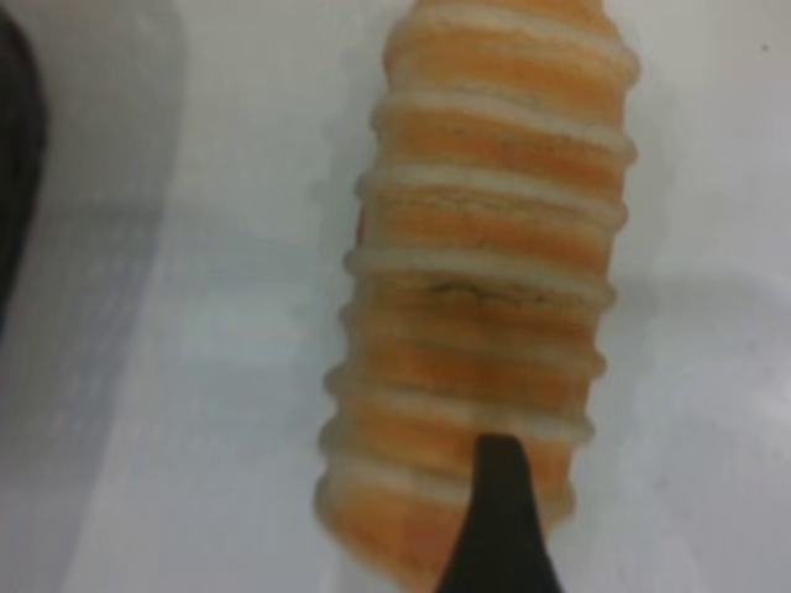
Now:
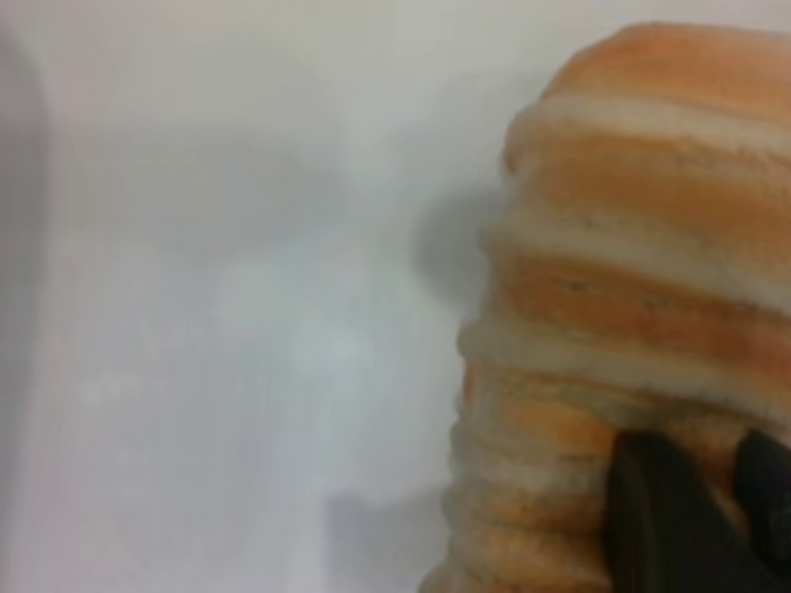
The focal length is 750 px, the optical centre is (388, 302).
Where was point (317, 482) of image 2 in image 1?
hidden
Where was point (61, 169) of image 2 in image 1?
[177, 96]
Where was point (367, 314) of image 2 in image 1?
hidden
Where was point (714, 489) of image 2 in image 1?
on the gripper
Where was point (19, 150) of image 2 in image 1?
[144, 79]
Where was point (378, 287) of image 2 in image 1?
hidden
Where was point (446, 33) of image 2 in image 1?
out of view
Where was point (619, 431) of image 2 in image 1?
moved
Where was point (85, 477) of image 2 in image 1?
[184, 352]
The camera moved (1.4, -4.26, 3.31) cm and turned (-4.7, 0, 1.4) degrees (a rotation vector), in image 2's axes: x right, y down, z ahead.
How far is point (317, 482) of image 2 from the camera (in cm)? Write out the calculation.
Same point in image 1: hidden, so can't triangulate
Depth by eye ≈ 17.5 cm
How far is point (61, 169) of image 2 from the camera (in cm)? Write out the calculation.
Same point in image 1: (177, 96)
Lens distortion: small
Corrected for the turn = (177, 96) rotated by (4.7, 0, -1.4) degrees = (166, 34)
Shift in y = 34 − 169 = -135 px
Pixels from centre = 34 − 302 = -268 px
Depth = (focal length × move down − pixels from centre × move ahead) ÷ shift = (750 × (-4.26) − (-268) × 3.31) ÷ (-135) = (-3195 − (-887.08)) ÷ (-135) = -2307.92 ÷ (-135) = 17.1 cm
